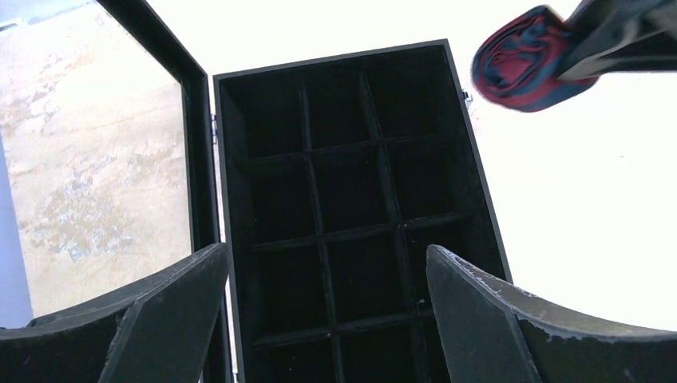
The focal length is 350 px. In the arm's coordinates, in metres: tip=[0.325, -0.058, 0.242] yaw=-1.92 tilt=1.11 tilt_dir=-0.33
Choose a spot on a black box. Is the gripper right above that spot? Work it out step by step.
Black box: at (354, 175)
Where the gripper would land: (342, 271)
Gap right in the picture ~ 0.012 m
Gap up in the picture ~ 0.103 m
Picture right, in the arm's axes = (cos(yaw), sin(yaw)) = (cos(-1.92), sin(-1.92)) = (-0.342, -0.940)
Picture up, in the arm's axes = (-sin(yaw), cos(yaw)) = (0.940, -0.342)
Move = gap right * picture right + gap up * picture up = 0.012 * (-0.342, -0.940) + 0.103 * (0.940, -0.342) = (0.093, -0.047) m
New position = tip + move = (0.325, -0.058) + (0.093, -0.047) = (0.418, -0.105) m
Distance to move = sqrt(0.093**2 + (-0.047)**2) = 0.104 m
Lined up (within 0.02 m)? 0.104 >= 0.02, so no
